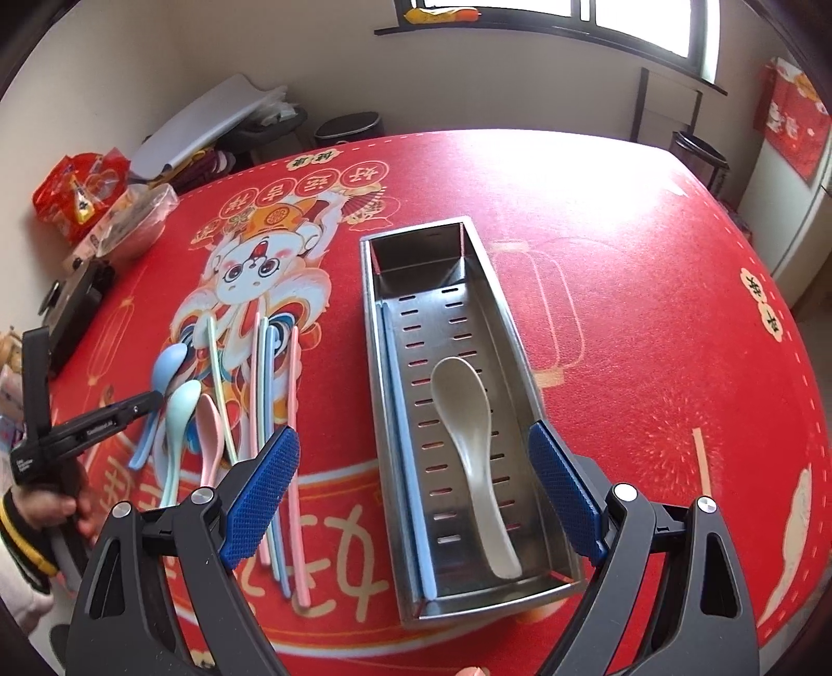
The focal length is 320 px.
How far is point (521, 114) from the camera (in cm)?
94.8
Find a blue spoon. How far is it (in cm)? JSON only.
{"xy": [169, 362], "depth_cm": 25.8}
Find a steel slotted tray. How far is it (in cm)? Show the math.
Position in the image: (512, 333)
Opposite edges: (376, 437), (542, 404)
Apparent size = √((542 − 376)² + (437 − 404)²) = 169 px
Real size ≈ 9.5 cm
Depth = focal length × real size / apparent size = 320 × 9.5 / 169 = 18.0 cm
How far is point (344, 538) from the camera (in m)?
0.179
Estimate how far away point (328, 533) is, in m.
0.181
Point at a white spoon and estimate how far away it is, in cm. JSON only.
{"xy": [463, 411], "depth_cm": 20.0}
